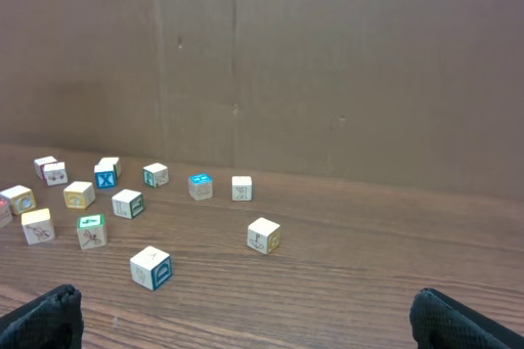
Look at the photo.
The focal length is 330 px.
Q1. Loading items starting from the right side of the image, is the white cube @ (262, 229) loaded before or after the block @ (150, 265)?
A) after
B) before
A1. B

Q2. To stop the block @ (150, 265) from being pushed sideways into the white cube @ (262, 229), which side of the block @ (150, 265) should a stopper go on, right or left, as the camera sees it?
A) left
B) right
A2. B

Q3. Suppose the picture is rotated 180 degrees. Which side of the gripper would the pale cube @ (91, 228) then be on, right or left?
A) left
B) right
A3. B

